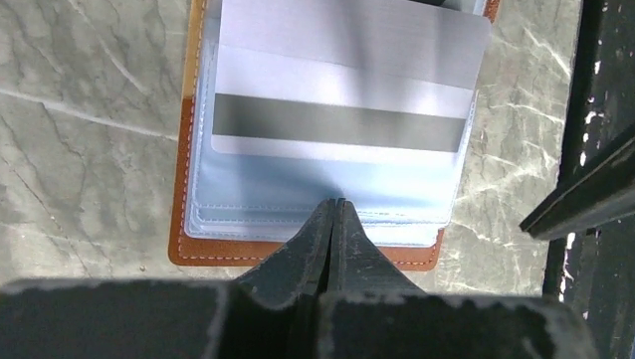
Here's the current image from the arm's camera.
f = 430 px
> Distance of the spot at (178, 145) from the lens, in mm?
141mm.
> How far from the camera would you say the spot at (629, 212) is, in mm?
84mm.
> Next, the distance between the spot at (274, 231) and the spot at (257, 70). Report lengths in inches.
2.2in.
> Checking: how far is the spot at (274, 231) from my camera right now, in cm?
15.1cm.
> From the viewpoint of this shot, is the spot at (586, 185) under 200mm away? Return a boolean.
True
